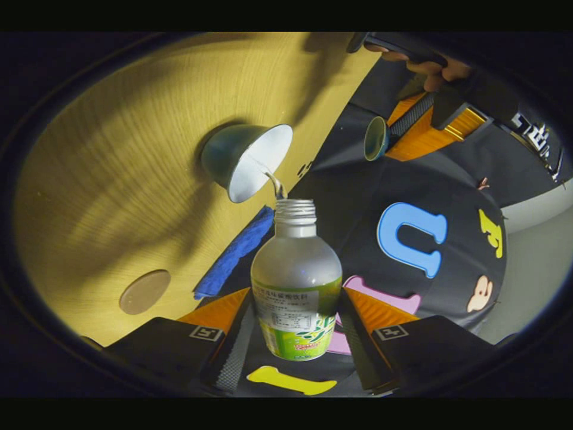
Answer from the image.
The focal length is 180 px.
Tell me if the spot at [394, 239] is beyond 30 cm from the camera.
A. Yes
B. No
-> A.
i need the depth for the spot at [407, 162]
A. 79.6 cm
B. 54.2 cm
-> B.
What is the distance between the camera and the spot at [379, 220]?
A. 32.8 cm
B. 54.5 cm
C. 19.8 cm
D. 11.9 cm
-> B.
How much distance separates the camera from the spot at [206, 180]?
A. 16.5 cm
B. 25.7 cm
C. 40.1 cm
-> A.
